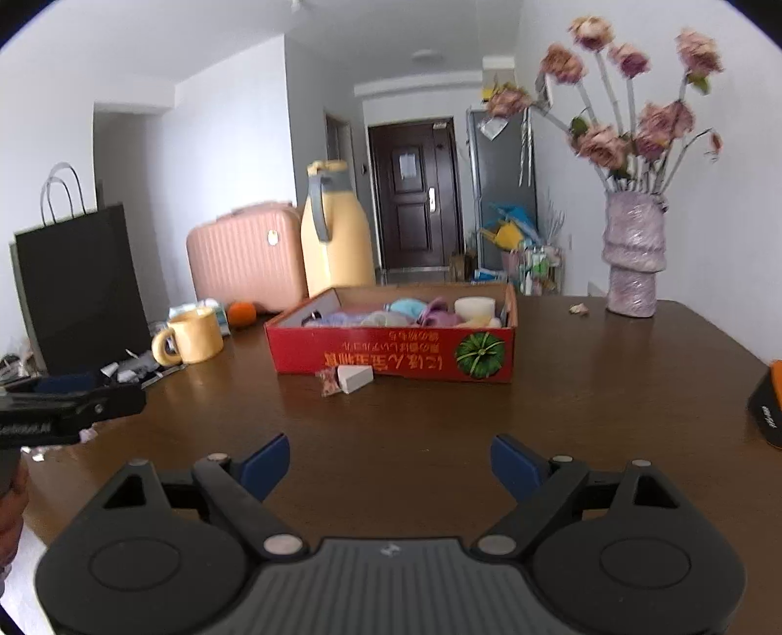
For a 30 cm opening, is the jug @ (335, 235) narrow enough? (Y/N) Y.
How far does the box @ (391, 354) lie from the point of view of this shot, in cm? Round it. It's 44 cm away.
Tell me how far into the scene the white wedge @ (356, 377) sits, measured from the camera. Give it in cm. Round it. Depth: 44 cm.
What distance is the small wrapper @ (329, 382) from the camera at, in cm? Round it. Its depth is about 45 cm.
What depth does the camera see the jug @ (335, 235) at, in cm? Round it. I'd say 64 cm.
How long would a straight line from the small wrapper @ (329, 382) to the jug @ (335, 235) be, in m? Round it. Roughly 0.32 m in a straight line.
